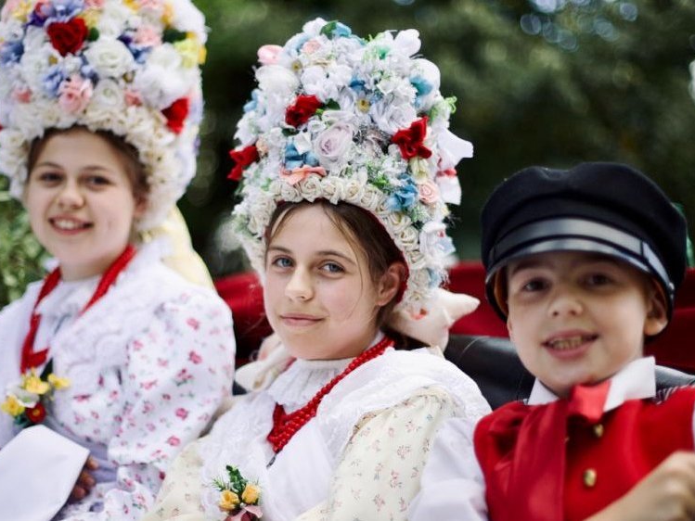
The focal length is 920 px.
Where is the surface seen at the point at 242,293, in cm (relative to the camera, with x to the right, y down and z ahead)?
(-40, 13, 351)

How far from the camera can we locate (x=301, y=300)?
2298 millimetres

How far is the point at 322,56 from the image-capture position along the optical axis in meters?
2.39

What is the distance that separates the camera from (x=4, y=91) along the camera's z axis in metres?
3.01

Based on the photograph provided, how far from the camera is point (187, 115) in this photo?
3.11m

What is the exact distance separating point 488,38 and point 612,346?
4.16 metres

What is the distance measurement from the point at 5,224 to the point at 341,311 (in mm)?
2167

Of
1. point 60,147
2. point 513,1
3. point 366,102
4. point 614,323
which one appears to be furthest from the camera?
point 513,1

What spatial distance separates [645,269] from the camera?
165 cm

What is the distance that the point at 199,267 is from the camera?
10.7 feet

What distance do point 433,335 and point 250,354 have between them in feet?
3.26

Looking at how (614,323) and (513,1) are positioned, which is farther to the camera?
(513,1)

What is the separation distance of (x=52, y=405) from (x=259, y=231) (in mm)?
890

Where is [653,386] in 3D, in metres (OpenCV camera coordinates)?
(0.57, 0.23, 1.73)

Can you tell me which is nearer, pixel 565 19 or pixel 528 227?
pixel 528 227

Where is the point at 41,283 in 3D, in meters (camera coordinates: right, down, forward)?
(-1.06, 0.08, 3.17)

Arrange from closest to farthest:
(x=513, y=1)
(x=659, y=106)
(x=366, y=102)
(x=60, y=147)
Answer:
(x=366, y=102) < (x=60, y=147) < (x=659, y=106) < (x=513, y=1)

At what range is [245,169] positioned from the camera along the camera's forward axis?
257 cm

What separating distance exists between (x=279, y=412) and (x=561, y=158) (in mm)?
3327

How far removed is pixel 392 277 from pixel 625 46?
283 cm

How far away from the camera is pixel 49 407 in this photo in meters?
2.80

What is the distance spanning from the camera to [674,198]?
180 inches

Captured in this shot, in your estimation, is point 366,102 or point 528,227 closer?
point 528,227
